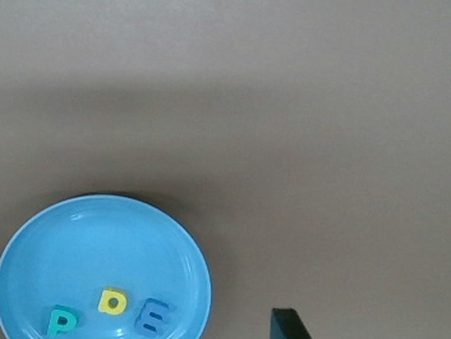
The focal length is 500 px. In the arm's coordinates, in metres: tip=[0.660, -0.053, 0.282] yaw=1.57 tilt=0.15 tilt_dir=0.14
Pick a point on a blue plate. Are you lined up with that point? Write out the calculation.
Blue plate: at (104, 279)
Where the gripper would land: (138, 127)
Error right in the picture ≈ -0.037 m
Error up in the picture ≈ -0.145 m
Picture right, in the arm's axes = (cos(yaw), sin(yaw)) = (cos(1.57), sin(1.57)) = (0.001, 1.000)
Picture up, in the arm's axes = (-sin(yaw), cos(yaw)) = (-1.000, 0.001)
Move = error right × picture right + error up × picture up = -0.037 × (0.001, 1.000) + (-0.145) × (-1.000, 0.001) = (0.145, -0.037) m
New position = tip + move = (0.660, -0.053) + (0.145, -0.037) = (0.805, -0.090) m
Length of the move = √(0.145² + (-0.037)²) = 0.150 m
Lined up (within 0.02 m)? 0.150 ≥ 0.02, so no
